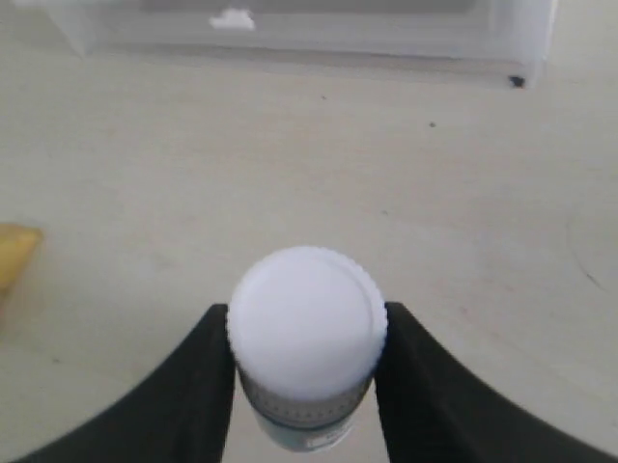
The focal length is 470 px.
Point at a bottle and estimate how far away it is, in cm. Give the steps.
Location: (307, 333)
Endpoints: (307, 246), (307, 433)
Apparent span = 433 - 246 = 187 px
True span ≈ 4.0 cm
Distance = focal length * true span / apparent span = 470 * 4.0 / 187 = 10.1 cm
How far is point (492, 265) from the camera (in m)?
0.203
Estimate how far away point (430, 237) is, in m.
0.218
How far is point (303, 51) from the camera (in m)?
0.310
